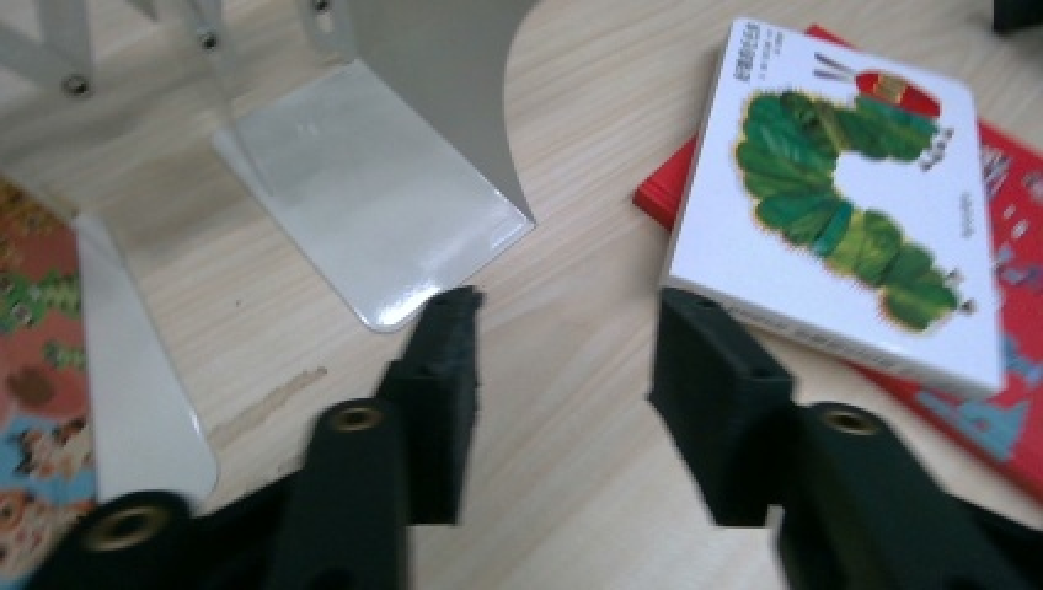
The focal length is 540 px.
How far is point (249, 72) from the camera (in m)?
0.267
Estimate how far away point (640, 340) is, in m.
0.220
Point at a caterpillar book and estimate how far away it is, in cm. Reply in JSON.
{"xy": [849, 197], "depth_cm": 23.0}
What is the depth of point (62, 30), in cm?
19.3
